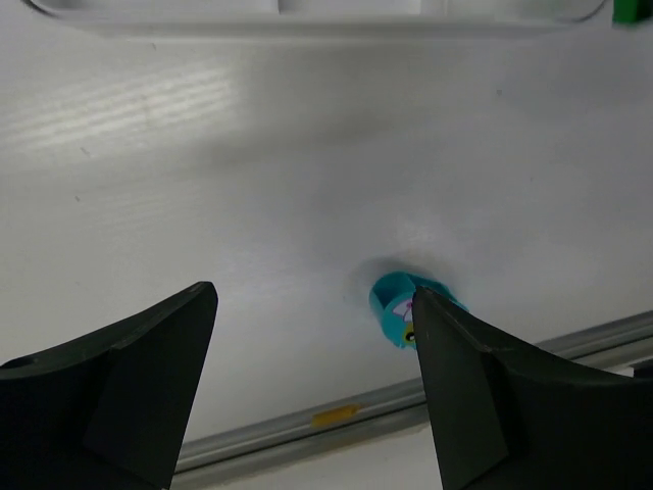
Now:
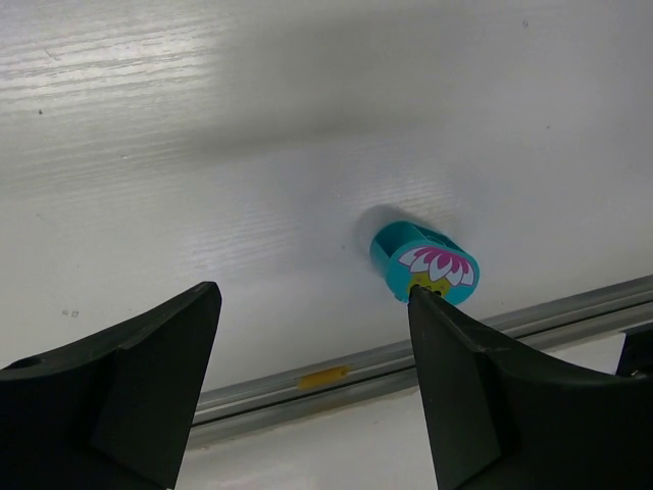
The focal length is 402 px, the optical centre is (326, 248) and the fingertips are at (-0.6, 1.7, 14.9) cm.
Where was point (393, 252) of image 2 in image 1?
[387, 303]
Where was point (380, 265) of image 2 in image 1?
[377, 315]
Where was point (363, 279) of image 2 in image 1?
[362, 326]
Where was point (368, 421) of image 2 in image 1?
[379, 457]
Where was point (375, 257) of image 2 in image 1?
[373, 306]
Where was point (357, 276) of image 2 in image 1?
[358, 322]
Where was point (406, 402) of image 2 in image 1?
[415, 439]
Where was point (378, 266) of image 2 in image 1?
[375, 315]
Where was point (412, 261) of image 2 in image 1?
[405, 311]
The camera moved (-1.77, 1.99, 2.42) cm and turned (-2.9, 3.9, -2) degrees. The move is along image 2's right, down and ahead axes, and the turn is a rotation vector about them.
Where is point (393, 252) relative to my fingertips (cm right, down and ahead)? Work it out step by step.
Same point in image 1: (387, 303)
Lens distortion: small
Without the rotation = (387, 303) rotated by (2.9, -3.9, 2) degrees = (357, 284)
Disparity in x = 357 − 393 = -36 px
Pixels from centre = 357 − 326 = 31 px
Depth = (focal length × move right − pixels from centre × move ahead) ÷ disparity = (402 × (-1.77) − 31 × 2.42) ÷ (-36) = (-711.54 − 75.02) ÷ (-36) = -786.56 ÷ (-36) = 21.8 cm
Right of the camera = (x − centre x) × depth ÷ focal length = (393 − 326) × 21.8 ÷ 402 = 3.6 cm
Down from the camera = (y − centre y) × depth ÷ focal length = (252 − 248) × 21.8 ÷ 402 = 0.2 cm
Offset = (right, down, depth) − fingertips = (3.6, 0.2, 21.8) − (-0.6, 1.7, 14.9) = (4.2, -1.5, 6.9) cm
Between the fingers? no
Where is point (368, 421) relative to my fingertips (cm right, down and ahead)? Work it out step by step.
Same point in image 1: (379, 457)
Lens distortion: small
Without the rotation = (379, 457) rotated by (2.9, -3.9, 2) degrees = (344, 432)
Disparity in x = 344 − 368 = -24 px
Pixels from centre = 344 − 326 = 18 px
Depth = (focal length × move right − pixels from centre × move ahead) ÷ disparity = (402 × (-1.77) − 18 × 2.42) ÷ (-24) = (-711.54 − 43.56) ÷ (-24) = -755.1 ÷ (-24) = 31.5 cm
Right of the camera = (x − centre x) × depth ÷ focal length = (368 − 326) × 31.5 ÷ 402 = 3.3 cm
Down from the camera = (y − centre y) × depth ÷ focal length = (421 − 248) × 31.5 ÷ 402 = 13.6 cm
Offset = (right, down, depth) − fingertips = (3.3, 13.6, 31.5) − (-0.6, 1.7, 14.9) = (3.9, 11.9, 16.6) cm
Between the fingers? no
